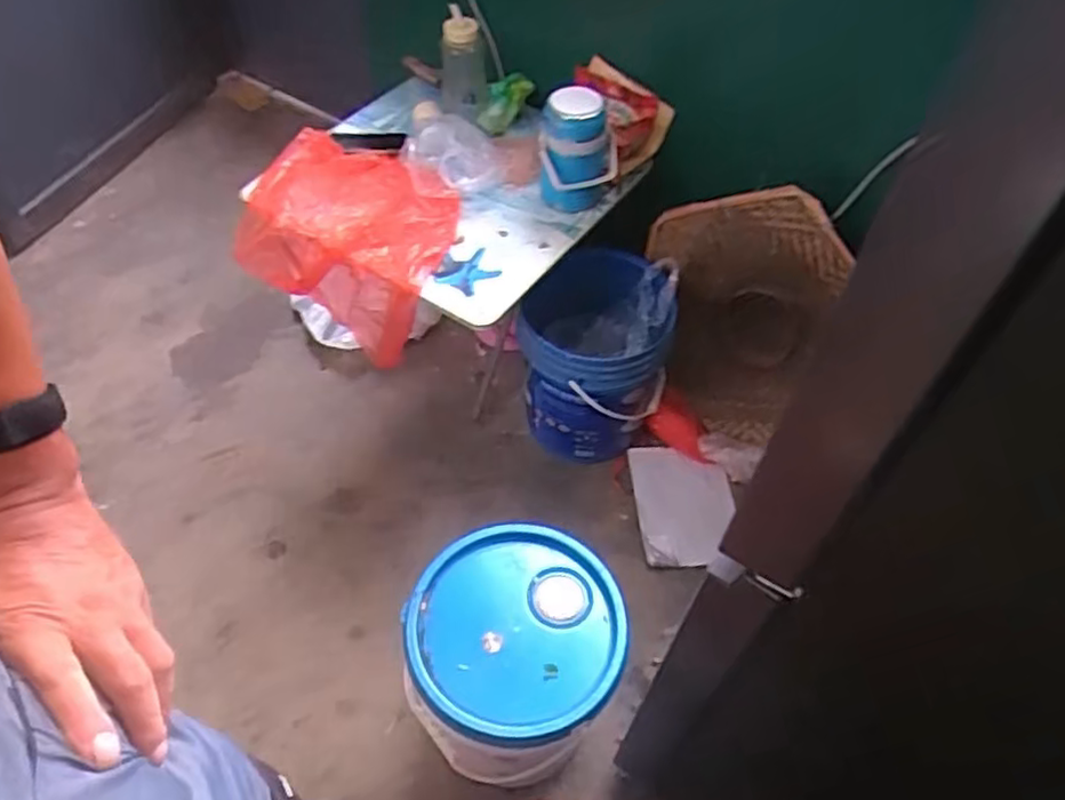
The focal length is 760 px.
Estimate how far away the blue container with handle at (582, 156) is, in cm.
151.8
